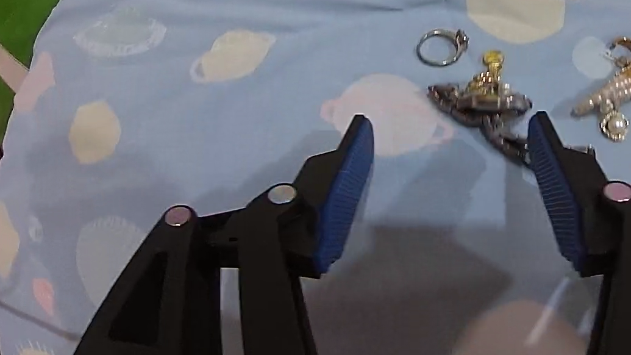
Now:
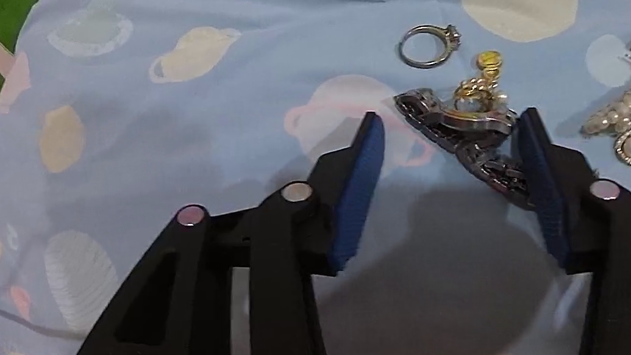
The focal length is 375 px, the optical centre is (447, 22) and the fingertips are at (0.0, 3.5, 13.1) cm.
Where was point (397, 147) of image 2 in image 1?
[420, 131]
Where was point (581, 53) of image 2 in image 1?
[569, 52]
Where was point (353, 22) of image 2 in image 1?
[377, 28]
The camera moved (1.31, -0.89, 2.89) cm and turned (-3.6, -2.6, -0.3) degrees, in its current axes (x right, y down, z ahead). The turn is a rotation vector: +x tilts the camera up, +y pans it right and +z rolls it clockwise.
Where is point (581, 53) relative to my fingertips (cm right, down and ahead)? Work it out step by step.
Match in image 1: (569, 52)
Lens distortion: small
Without the rotation = (569, 52) rotated by (3.6, 2.6, 0.3) degrees = (588, 29)
Shift in y = 29 - 53 = -24 px
Pixels from centre = 29 - 22 = 7 px
Depth = (focal length · move down - pixels from centre · move ahead) / shift = (375 · (-0.89) - 7 · 2.89) / (-24) = (-333.75 - 20.23) / (-24) = -353.98 / (-24) = 14.7 cm
Right of the camera ≈ 5.6 cm
Down from the camera ≈ 1.3 cm
Offset = (right, down, depth) - fingertips = (5.6, 1.3, 14.7) - (0.0, 3.5, 13.1) = (5.6, -2.2, 1.6) cm
Would the fingertips close on that exact spot? no
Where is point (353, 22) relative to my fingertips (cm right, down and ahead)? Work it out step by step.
Match in image 1: (377, 28)
Lens distortion: small
Without the rotation = (377, 28) rotated by (3.6, 2.6, 0.3) degrees = (394, 4)
Shift in x = 394 - 353 = 41 px
Pixels from centre = 394 - 447 = -53 px
Depth = (focal length · move right - pixels from centre · move ahead) / shift = (375 · 1.31 - (-53) · 2.89) / 41 = (491.25 - (-153.17)) / 41 = 644.42 / 41 = 15.7 cm
Right of the camera = (x - centre x) · depth / focal length = (353 - 447) · 15.7 / 375 = -3.9 cm
Down from the camera = (y - centre y) · depth / focal length = (22 - 22) · 15.7 / 375 = 0.0 cm
Offset = (right, down, depth) - fingertips = (-3.9, 0.0, 15.7) - (0.0, 3.5, 13.1) = (-3.9, -3.5, 2.6) cm
Would the fingertips close on that exact spot? no
